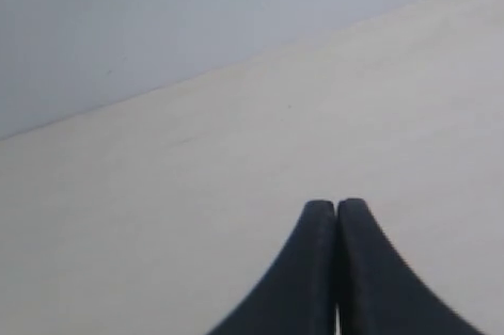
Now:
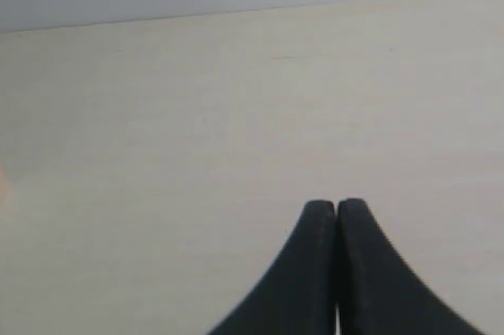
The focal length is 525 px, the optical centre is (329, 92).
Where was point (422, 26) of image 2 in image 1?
[311, 75]
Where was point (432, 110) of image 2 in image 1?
[335, 167]
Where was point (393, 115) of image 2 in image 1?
[300, 182]
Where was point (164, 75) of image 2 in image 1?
[67, 193]
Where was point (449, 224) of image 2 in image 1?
hidden
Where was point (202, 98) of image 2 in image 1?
[110, 211]
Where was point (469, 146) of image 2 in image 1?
[373, 198]
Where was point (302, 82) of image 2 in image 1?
[208, 166]
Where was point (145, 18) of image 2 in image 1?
[34, 128]
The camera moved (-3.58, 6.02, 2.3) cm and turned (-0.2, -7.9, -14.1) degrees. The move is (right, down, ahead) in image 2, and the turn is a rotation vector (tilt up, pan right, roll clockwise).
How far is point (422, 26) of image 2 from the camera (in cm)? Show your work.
In image 1: (311, 75)
Lens distortion: small
Without the rotation = (311, 75) rotated by (0.2, 7.9, 14.1) degrees = (388, 78)
Disparity in y = 78 - 26 = 52 px
Pixels from centre = 78 - 92 = -14 px
Depth = (focal length * move down - pixels from centre * move ahead) / disparity = (525 * 6.02 - (-14) * 2.3) / 52 = (3160.5 - (-32.2)) / 52 = 3192.7 / 52 = 61.4 cm
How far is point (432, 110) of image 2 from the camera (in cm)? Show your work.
In image 1: (335, 167)
Lens distortion: small
Without the rotation = (335, 167) rotated by (0.2, 7.9, 14.1) degrees = (389, 174)
Disparity in y = 174 - 110 = 64 px
Pixels from centre = 174 - 92 = 82 px
Depth = (focal length * move down - pixels from centre * move ahead) / disparity = (525 * 6.02 - 82 * 2.3) / 64 = (3160.5 - 188.6) / 64 = 2971.9 / 64 = 46.4 cm
